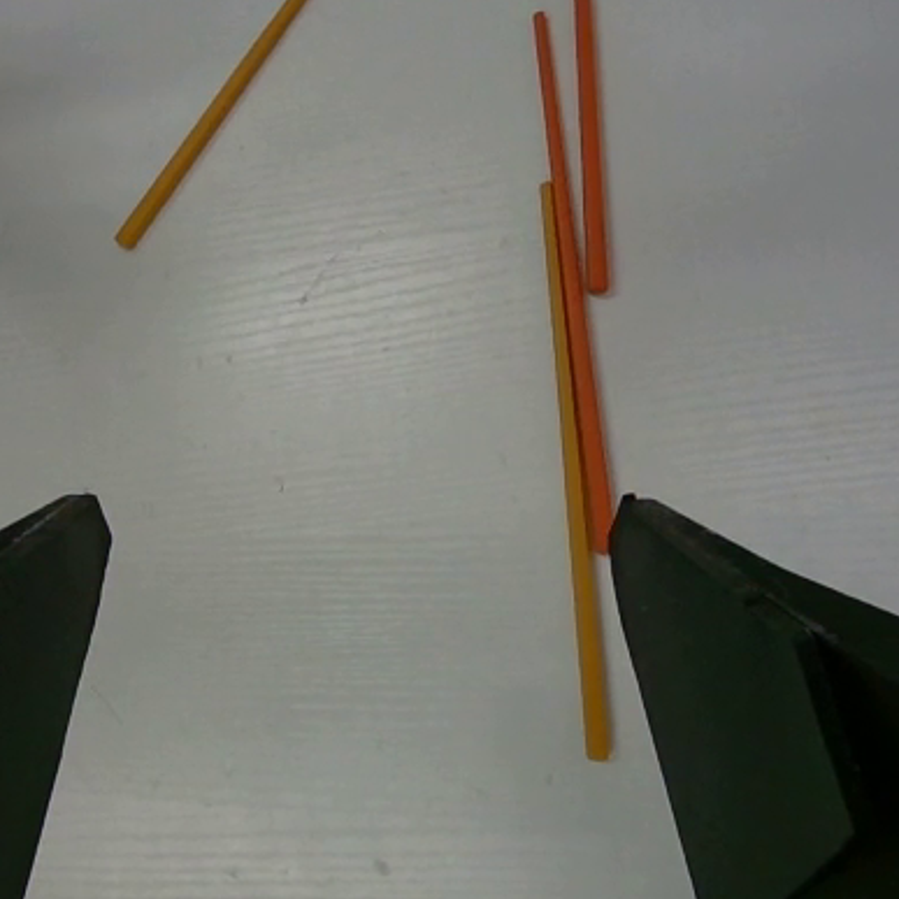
> Reading this image like a line of Arabic text, which would you reach first, the yellow-orange chopstick at [224, 103] or the orange chopstick at [579, 335]?
The orange chopstick
> From the camera's view, the orange chopstick at [579, 335] is not on which side of the yellow-orange chopstick at [224, 103]: left or right?
Left
> Were the photo printed and hung upside down on a wall, which of the yellow-orange chopstick at [224, 103] or the orange chopstick at [579, 335] would be seen nearer the ceiling?
The orange chopstick
